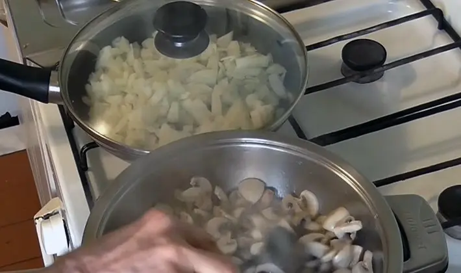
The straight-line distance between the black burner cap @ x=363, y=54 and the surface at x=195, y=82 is 0.21 m.
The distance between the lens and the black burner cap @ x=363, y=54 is 1.26 m.
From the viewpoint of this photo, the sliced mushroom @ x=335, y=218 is 1.07 m away.
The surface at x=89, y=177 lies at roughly 1.16 m from the camera.
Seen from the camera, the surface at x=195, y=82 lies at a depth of 1.20 m.
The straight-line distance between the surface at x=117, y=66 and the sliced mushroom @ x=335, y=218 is 0.32 m.
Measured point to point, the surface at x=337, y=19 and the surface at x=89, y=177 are 0.40 m apart.
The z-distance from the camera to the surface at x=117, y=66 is 1.22 m.
